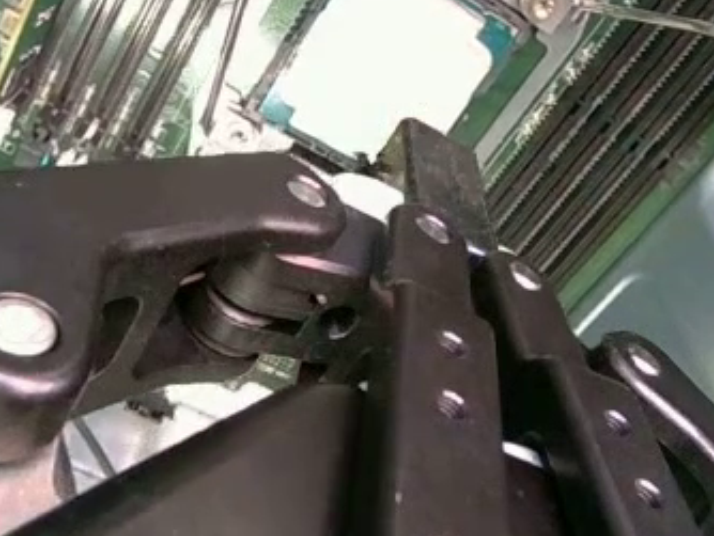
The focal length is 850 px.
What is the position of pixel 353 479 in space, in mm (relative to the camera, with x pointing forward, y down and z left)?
(76, 19, 0)

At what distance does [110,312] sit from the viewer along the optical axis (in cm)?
9.7

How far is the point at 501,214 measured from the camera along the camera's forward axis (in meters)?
0.239

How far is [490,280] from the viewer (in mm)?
124

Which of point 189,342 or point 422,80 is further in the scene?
point 422,80

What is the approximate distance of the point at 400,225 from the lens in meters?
0.118

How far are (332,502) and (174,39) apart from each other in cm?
16.3

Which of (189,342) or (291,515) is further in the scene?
(189,342)

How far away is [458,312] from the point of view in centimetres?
10.1

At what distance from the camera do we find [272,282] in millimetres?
107

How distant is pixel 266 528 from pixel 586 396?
0.044 metres

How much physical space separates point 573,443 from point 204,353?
4.7cm

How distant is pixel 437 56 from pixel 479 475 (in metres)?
0.149

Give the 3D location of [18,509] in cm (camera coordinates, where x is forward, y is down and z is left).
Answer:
(6.8, 1.9, 2.7)

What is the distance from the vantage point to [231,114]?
0.220 meters

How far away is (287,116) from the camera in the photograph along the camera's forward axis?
0.219m

